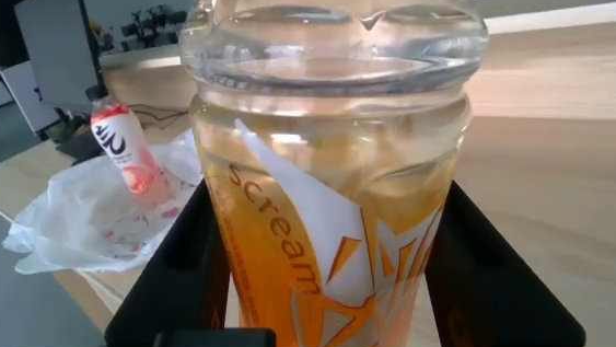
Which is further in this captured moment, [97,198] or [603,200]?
[97,198]

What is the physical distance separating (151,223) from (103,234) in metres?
0.09

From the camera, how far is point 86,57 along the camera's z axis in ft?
2.45

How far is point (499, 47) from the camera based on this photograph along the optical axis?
45.5cm

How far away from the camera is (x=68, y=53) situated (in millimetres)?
809

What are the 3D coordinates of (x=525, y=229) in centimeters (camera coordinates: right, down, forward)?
(20.2, 5.2, 33.4)

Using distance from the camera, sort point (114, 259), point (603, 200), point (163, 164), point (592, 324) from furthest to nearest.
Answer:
1. point (163, 164)
2. point (114, 259)
3. point (603, 200)
4. point (592, 324)

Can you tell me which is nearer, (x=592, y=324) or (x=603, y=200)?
(x=592, y=324)

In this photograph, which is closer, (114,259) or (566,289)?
(566,289)

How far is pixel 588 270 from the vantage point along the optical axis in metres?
0.28

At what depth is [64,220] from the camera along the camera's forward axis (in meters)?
0.53

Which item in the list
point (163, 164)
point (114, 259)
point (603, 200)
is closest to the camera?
point (603, 200)

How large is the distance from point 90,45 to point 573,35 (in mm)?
828

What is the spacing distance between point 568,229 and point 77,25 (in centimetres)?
90.5

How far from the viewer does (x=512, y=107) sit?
488 millimetres

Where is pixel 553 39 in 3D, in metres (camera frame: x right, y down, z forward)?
(0.285, -0.156, 0.420)

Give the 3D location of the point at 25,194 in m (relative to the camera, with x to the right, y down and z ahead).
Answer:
(-0.617, 0.046, 0.754)

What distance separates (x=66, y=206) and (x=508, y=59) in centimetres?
67.1

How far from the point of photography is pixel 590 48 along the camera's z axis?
406mm

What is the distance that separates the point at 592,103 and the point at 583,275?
0.26 metres

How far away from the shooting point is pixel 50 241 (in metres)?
0.48

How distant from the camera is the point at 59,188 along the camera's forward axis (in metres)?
0.54

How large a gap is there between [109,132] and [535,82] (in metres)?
0.58
